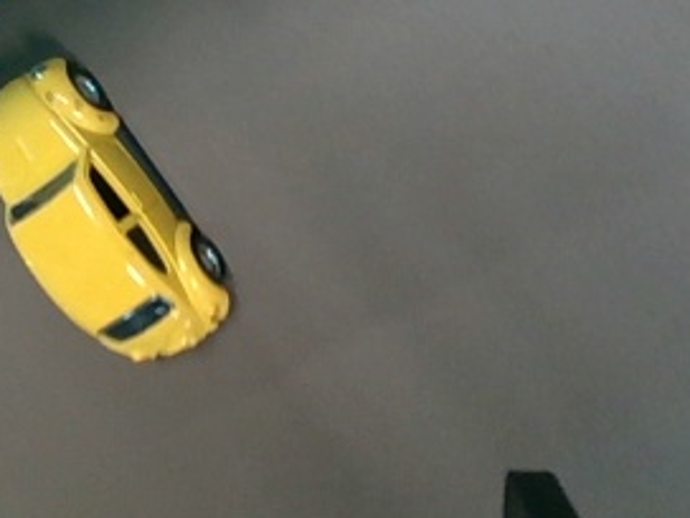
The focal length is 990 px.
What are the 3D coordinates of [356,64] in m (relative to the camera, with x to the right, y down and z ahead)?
(0.003, -0.061, 0.304)

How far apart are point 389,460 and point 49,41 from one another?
0.600ft

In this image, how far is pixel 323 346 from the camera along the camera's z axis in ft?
1.11

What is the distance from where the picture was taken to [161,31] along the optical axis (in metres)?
0.31

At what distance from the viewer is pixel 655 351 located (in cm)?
32.1

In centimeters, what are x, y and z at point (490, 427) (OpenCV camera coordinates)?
(4.8, 5.5, 33.8)

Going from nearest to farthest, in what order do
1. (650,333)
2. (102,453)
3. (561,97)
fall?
(561,97)
(650,333)
(102,453)

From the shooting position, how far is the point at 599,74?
0.29m

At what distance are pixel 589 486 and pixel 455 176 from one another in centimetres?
11.4

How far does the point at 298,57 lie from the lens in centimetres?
30.6

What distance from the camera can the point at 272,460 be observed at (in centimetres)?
35.5

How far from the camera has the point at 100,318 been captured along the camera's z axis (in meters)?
0.31

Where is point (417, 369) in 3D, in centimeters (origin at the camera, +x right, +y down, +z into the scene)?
(2.3, 3.6, 33.5)

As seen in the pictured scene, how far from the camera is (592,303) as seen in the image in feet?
1.04

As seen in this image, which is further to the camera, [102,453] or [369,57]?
[102,453]

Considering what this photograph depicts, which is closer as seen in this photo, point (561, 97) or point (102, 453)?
point (561, 97)

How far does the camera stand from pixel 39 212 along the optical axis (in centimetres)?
30.0

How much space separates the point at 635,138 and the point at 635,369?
0.07 meters

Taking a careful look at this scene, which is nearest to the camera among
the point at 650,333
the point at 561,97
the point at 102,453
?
the point at 561,97

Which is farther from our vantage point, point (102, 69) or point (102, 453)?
point (102, 453)

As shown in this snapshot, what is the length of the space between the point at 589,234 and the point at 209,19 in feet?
0.45

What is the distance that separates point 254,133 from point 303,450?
0.372 feet

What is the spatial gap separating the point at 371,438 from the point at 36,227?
5.25 inches
